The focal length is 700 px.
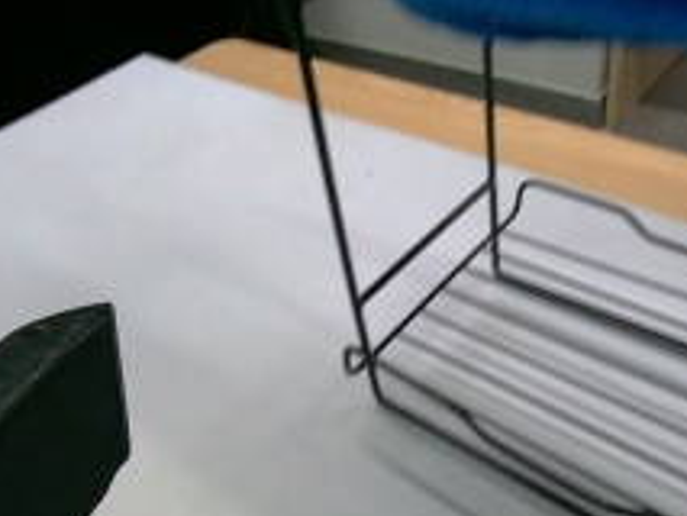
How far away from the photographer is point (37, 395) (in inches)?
2.88

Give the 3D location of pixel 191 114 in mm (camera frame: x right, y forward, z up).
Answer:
(-126, 599, 120)

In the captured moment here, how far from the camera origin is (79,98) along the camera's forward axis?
657 millimetres

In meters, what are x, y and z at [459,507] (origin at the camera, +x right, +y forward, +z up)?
(0.048, 0.284, -0.103)

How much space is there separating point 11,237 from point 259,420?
10.37 inches

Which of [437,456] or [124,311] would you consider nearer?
[437,456]

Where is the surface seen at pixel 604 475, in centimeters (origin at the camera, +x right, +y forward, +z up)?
(10.9, 28.3, -9.1)

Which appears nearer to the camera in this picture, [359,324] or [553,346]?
[359,324]

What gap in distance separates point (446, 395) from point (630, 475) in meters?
0.089

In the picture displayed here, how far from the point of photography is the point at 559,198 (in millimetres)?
430

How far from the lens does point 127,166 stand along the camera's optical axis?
21.57 inches

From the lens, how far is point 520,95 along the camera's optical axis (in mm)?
1671

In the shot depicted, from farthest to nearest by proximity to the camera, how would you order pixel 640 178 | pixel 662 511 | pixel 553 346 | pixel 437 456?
pixel 640 178, pixel 553 346, pixel 437 456, pixel 662 511

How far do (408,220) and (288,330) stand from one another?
0.356 feet

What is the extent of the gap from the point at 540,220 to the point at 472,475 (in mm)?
178

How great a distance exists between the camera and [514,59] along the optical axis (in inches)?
65.08

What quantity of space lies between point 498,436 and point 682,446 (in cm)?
7.8

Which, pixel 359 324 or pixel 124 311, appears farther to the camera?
pixel 124 311

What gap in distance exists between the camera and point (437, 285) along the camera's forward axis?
389mm

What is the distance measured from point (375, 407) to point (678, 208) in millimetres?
245

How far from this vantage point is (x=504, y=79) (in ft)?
5.545

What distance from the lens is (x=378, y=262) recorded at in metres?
0.411

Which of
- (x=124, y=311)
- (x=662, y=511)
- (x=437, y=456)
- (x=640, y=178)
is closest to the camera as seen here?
(x=662, y=511)
